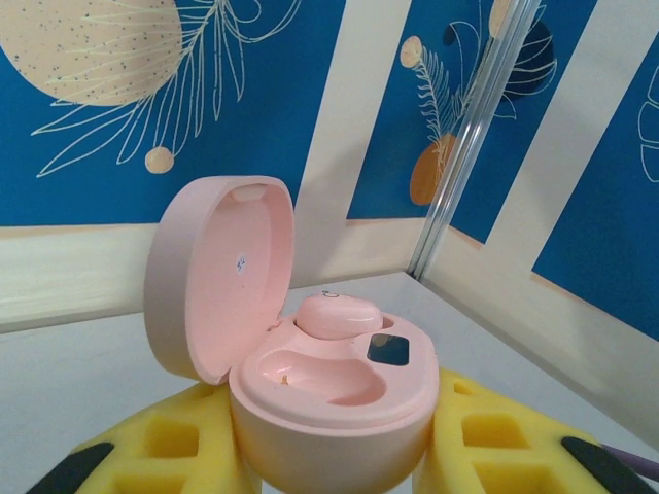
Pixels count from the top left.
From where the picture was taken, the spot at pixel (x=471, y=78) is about 80.6 cm away.
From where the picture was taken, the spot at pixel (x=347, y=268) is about 84.5 cm away.
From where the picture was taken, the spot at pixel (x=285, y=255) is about 11.0 cm away.
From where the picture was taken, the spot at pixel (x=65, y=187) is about 46.3 cm away.
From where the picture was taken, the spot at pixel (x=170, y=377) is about 48.0 cm away.
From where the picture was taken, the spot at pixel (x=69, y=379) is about 43.9 cm away.
